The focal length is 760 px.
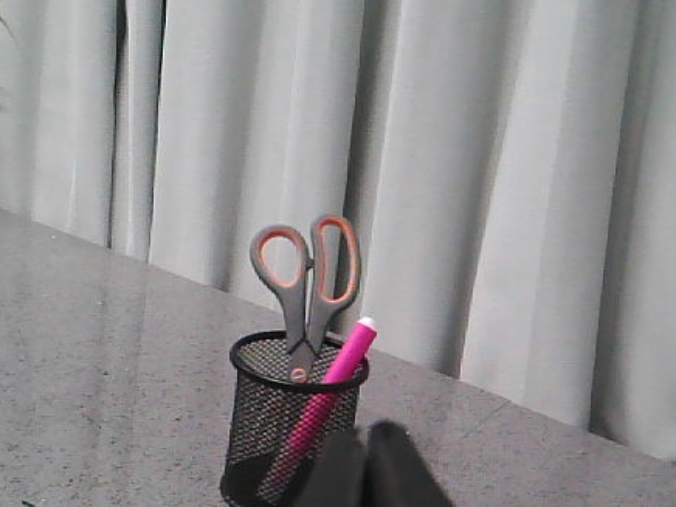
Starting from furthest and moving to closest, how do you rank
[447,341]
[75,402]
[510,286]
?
[447,341] → [510,286] → [75,402]

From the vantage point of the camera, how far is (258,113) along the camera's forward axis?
2.797 feet

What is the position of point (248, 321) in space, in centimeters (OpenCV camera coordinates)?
(-9.4, 7.2, 80.4)

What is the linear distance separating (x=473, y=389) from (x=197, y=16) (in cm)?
48.9

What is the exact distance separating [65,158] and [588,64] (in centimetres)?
68.3

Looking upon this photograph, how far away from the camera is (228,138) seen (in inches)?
33.83

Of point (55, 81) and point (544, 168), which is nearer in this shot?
point (544, 168)

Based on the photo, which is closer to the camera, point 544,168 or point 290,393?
point 290,393

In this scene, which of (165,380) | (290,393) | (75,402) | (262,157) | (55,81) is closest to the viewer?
(290,393)

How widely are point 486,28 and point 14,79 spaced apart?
2.190 feet

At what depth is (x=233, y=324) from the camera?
78.7cm

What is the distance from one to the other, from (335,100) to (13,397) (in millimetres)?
399

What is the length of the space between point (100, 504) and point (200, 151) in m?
0.477

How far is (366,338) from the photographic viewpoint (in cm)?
48.7

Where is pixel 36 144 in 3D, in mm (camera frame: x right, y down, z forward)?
(-406, -146, 1057)

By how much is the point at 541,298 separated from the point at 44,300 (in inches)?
19.20

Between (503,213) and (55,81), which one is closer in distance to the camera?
(503,213)

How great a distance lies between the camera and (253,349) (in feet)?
1.667

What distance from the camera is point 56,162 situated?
3.382 feet

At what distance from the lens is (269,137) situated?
0.844 metres

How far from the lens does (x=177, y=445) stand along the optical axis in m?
0.542

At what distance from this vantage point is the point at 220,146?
0.858m

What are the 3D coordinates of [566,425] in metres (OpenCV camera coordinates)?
(0.206, 0.155, 0.672)
